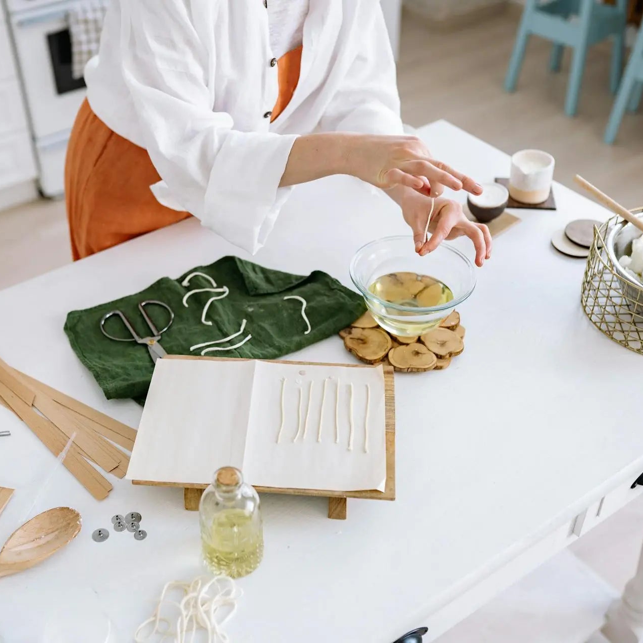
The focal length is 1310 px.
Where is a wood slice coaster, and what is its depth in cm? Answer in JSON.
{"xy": [405, 346], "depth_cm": 176.5}
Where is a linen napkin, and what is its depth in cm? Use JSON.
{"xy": [224, 314], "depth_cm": 182.0}
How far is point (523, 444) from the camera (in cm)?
164.2
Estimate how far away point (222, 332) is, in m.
1.797
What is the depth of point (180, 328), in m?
1.804
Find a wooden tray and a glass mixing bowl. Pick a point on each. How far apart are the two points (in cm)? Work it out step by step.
Wooden tray: pixel (333, 496), depth ≈ 154.8 cm
Glass mixing bowl: pixel (413, 263), depth ≈ 188.9 cm
Gap across the image ≈ 32.0 cm
Depth gap = 188.9 - 154.8 = 34.1 cm
Distance = sqrt(gap across the image^2 + depth gap^2) = sqrt(32.0^2 + 34.1^2) = 46.8 cm
